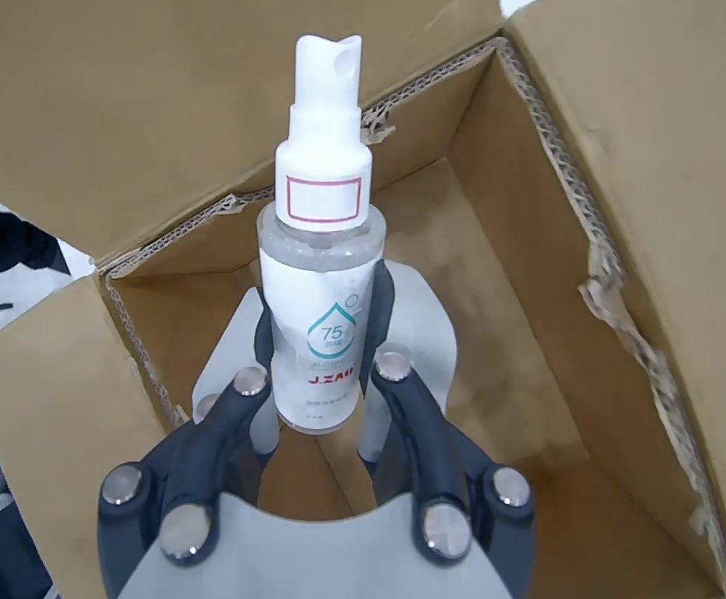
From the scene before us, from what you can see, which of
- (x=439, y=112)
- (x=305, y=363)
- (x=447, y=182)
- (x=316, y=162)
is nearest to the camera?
(x=316, y=162)

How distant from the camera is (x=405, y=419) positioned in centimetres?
8.0

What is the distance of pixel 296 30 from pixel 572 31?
11.4 centimetres

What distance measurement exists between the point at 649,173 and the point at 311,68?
0.144 meters

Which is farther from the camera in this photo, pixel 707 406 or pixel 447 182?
pixel 447 182

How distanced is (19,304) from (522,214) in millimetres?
1527

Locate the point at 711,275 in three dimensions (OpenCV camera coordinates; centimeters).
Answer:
(13.9, -0.9, 14.3)

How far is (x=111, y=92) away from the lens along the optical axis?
0.390 feet

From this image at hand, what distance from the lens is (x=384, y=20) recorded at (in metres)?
0.131

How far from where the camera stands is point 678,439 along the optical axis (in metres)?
0.160

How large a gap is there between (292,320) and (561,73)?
0.150 metres

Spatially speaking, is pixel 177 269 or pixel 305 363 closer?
pixel 305 363

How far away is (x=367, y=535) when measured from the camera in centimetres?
6.1

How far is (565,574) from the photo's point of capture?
0.762 ft

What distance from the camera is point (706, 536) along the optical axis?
17.1 cm

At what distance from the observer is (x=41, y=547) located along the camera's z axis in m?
0.192

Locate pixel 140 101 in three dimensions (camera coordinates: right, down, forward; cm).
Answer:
(-8.7, -7.6, 12.5)

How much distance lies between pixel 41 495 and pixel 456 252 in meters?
0.327

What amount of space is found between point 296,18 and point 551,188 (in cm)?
13.5

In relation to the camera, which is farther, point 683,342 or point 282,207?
point 683,342

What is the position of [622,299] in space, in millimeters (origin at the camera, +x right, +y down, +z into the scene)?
(117, 1, 165)

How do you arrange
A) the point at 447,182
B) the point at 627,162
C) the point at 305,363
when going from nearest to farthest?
the point at 305,363
the point at 627,162
the point at 447,182

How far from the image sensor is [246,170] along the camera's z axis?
0.166m
